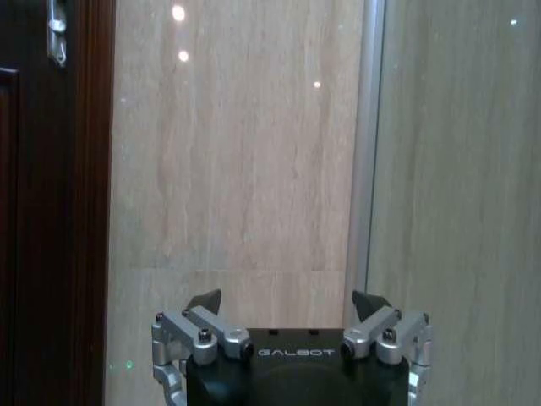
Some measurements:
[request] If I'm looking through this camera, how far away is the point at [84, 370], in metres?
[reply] The depth is 0.477 metres.
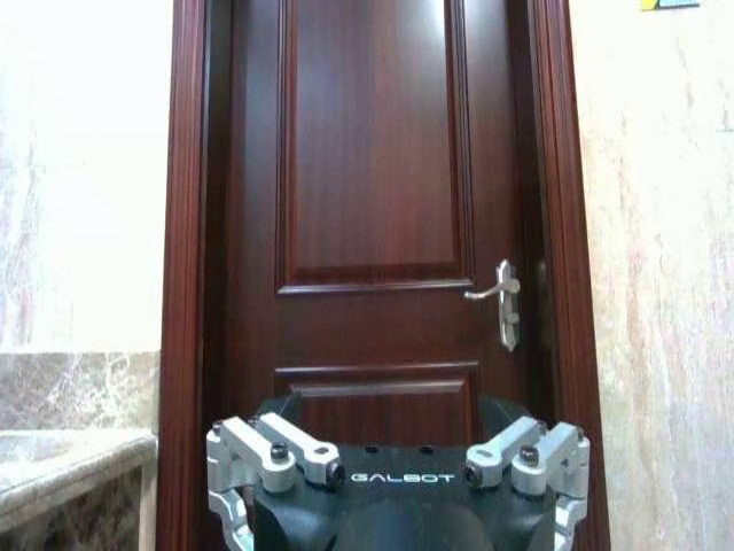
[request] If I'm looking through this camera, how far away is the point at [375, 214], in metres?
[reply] The depth is 0.859 metres.
